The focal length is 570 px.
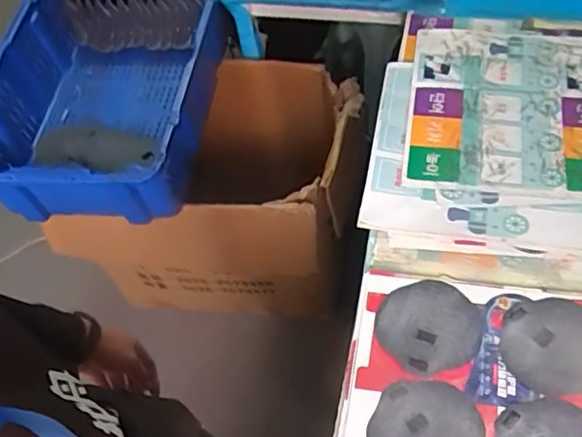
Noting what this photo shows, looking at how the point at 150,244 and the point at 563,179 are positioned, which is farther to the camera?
the point at 150,244

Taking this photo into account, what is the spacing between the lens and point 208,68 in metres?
1.555

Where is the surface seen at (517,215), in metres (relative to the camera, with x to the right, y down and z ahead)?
(0.371, -0.003, 0.912)

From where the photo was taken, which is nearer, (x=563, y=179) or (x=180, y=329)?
(x=563, y=179)

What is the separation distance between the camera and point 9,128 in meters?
1.361

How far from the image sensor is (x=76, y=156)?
1242mm

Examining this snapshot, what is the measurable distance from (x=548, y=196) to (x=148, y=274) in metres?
1.025

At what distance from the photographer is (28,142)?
1378mm

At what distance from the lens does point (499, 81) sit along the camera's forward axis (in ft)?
3.622

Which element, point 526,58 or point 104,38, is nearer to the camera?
point 526,58

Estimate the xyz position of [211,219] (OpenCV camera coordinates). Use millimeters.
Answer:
(-170, 9, 1271)

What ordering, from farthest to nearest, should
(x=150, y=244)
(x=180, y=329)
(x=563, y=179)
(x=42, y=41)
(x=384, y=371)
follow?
1. (x=180, y=329)
2. (x=42, y=41)
3. (x=150, y=244)
4. (x=563, y=179)
5. (x=384, y=371)

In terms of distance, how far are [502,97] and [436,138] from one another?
0.541ft

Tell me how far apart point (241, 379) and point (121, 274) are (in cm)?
46.8

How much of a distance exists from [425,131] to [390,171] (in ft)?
0.351

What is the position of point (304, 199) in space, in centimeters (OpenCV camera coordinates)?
(3.2, -3.6, 124.1)

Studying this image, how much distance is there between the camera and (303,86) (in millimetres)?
1453

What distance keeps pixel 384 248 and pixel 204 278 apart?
737mm

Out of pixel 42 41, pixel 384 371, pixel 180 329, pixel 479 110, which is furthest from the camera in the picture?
pixel 180 329

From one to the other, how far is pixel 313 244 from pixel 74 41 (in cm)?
88.8

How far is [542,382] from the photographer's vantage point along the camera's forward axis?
0.738m

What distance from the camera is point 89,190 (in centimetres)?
111.5

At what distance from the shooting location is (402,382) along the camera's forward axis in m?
0.756
